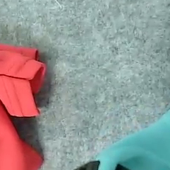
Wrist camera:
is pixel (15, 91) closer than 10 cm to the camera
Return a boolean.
false

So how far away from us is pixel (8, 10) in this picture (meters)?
Approximately 0.282 m.

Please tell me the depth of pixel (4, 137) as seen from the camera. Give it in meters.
0.240 m or so.

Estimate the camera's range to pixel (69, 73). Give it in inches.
10.4 in.

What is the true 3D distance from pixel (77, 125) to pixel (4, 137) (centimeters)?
The distance is about 5.6 cm.

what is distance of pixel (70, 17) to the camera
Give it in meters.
Close to 0.268 m.

